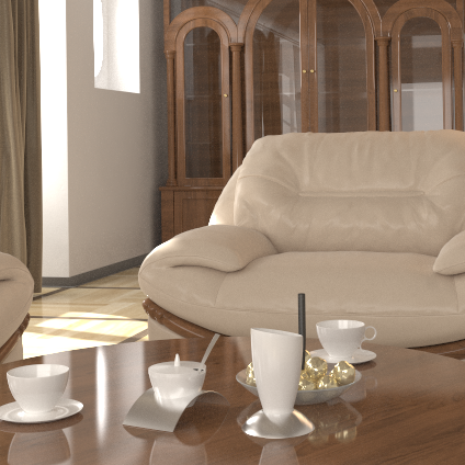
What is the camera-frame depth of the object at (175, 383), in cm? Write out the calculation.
Opposite edges: (123, 424), (219, 335)
Real span parallel to the image plane: about 22.2 cm
Span in pixels = sqrt((219 - 123)^2 + (424 - 335)^2) = 131 px
Focal length: about 970 px
Depth = focal length * real span / span in pixels = 970 * 22.2 / 131 = 164.4 cm
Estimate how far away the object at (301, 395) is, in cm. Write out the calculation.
Opposite edges: (235, 379), (360, 382)
Real span parallel to the image plane: about 22.7 cm
Span in pixels = sqrt((360 - 235)^2 + (382 - 379)^2) = 125 px
Depth = focal length * real span / span in pixels = 970 * 22.7 / 125 = 176.2 cm
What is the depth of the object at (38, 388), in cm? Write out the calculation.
Opposite edges: (7, 379), (68, 379)
Real span parallel to the image plane: about 10.5 cm
Span in pixels = 68 - 7 = 61 px
Depth = focal length * real span / span in pixels = 970 * 10.5 / 61 = 167.0 cm
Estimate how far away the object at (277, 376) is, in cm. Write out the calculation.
Opposite edges: (285, 330), (275, 439)
Real span parallel to the image plane: about 17.6 cm
Span in pixels = sqrt((285 - 275)^2 + (439 - 330)^2) = 109 px
Depth = focal length * real span / span in pixels = 970 * 17.6 / 109 = 156.6 cm
